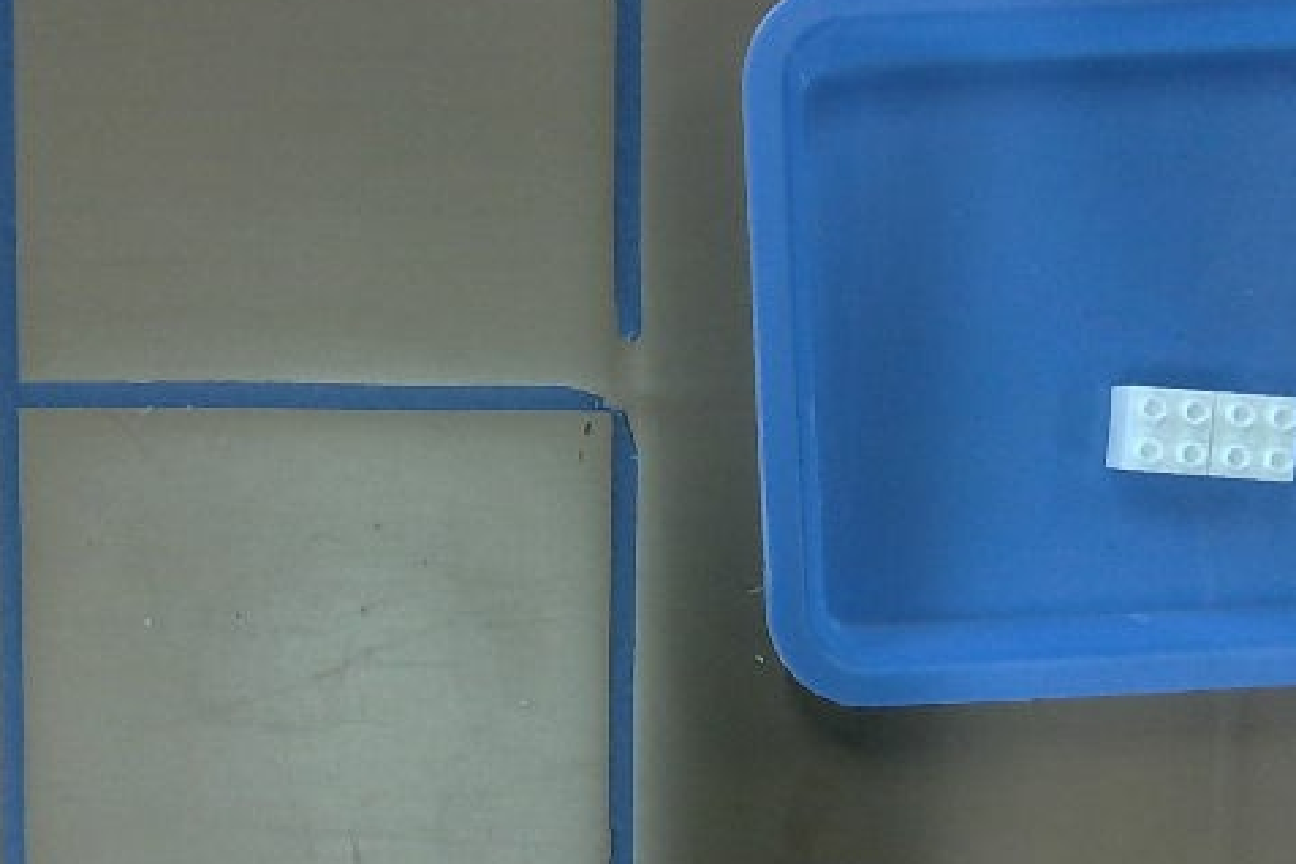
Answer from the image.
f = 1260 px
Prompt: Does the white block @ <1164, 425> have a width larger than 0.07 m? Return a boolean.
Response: false

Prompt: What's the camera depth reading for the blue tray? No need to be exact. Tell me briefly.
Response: Somewhere near 0.49 m.

